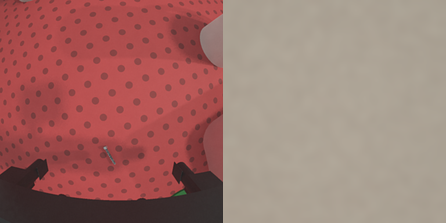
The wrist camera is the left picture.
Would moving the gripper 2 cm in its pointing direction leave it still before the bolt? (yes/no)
Yes
